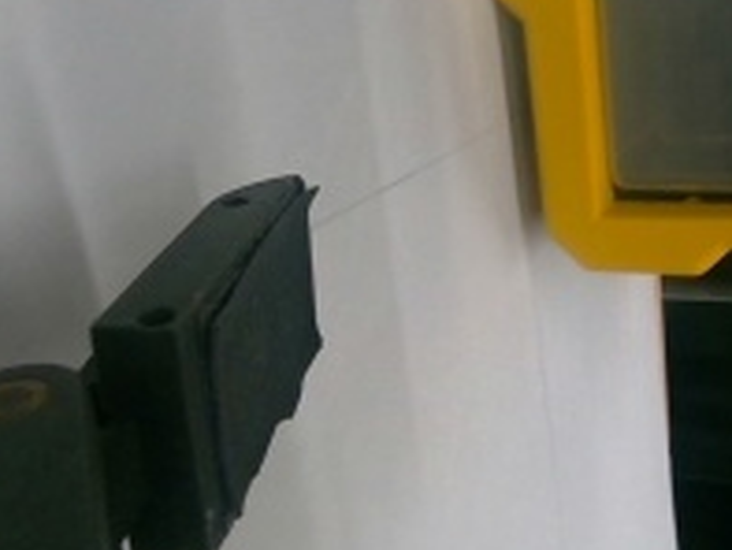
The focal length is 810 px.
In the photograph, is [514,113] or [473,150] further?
[514,113]

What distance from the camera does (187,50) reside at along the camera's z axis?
12.4 centimetres

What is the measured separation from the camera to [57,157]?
10.8cm

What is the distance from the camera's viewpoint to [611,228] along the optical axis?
0.211m

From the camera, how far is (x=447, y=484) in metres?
0.202

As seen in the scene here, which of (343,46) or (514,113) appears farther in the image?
(514,113)

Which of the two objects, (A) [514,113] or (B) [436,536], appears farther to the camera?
(A) [514,113]

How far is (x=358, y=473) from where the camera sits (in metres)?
0.169

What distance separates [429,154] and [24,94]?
0.100m

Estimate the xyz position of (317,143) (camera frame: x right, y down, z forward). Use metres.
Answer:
(-0.008, -0.024, 0.151)

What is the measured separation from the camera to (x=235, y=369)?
75 millimetres

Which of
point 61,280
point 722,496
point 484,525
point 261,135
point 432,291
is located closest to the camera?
point 61,280

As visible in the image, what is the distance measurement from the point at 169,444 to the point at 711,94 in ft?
0.562

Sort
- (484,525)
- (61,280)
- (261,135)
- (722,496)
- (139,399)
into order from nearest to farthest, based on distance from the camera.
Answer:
(139,399), (61,280), (261,135), (484,525), (722,496)

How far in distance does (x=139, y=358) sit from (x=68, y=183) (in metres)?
0.051

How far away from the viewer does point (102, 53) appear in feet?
0.367

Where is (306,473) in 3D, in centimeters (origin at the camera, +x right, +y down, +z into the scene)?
(-1.0, 3.6, 15.5)

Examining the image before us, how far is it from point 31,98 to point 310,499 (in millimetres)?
87

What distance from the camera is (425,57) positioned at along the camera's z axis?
0.182 m

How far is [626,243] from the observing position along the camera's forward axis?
21.1 centimetres

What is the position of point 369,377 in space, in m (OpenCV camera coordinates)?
(0.002, 0.021, 0.171)

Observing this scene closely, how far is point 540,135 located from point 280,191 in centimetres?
13.6

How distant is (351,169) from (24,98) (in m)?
0.069
